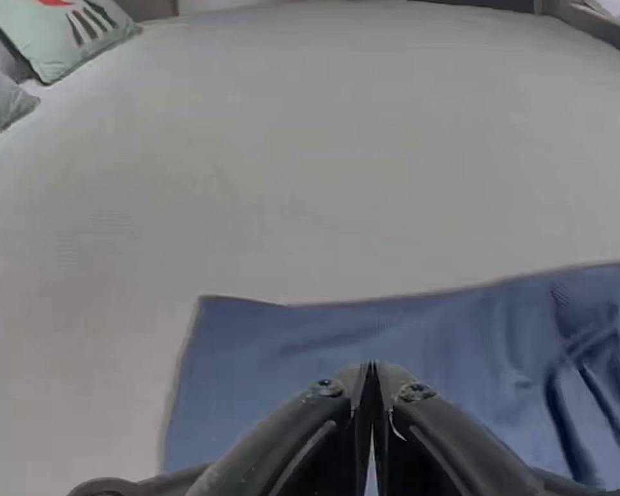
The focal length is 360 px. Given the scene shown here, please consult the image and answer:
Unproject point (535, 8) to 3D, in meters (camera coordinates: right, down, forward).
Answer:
(1.731, -1.924, 2.075)

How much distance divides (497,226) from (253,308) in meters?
0.163

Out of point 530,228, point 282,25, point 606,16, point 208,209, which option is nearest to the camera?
point 530,228

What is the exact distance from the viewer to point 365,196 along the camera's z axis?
256mm

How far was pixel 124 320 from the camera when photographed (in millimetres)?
198

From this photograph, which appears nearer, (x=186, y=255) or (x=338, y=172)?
(x=186, y=255)

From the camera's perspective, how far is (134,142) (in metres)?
0.359

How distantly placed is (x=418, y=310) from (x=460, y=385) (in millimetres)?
44

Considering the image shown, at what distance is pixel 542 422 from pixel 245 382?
0.442ft

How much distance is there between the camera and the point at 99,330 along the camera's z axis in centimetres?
19.5

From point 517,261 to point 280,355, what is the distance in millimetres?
148

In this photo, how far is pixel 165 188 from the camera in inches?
11.36

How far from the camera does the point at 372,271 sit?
20.5cm

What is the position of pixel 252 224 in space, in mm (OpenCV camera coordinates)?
(-39, -15, 245)

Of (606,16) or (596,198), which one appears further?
(606,16)

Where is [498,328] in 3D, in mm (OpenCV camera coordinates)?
(91, 42, 161)

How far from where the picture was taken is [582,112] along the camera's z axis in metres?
0.345

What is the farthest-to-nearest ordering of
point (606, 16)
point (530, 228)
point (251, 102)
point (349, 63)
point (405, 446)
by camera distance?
point (606, 16) > point (349, 63) > point (251, 102) > point (530, 228) > point (405, 446)

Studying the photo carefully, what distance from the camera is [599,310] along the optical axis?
155 millimetres

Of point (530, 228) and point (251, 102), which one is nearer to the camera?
point (530, 228)

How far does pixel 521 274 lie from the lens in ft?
0.621

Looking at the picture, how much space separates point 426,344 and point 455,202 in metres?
0.122

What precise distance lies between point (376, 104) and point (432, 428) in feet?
1.169
